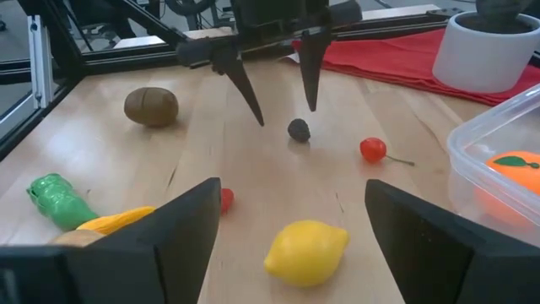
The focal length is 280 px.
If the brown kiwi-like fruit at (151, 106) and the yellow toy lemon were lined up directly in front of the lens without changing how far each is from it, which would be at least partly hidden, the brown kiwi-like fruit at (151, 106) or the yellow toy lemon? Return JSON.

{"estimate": "the brown kiwi-like fruit"}

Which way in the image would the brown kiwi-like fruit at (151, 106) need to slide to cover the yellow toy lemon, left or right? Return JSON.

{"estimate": "right"}

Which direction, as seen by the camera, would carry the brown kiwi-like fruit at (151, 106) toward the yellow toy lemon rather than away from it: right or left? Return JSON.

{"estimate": "right"}

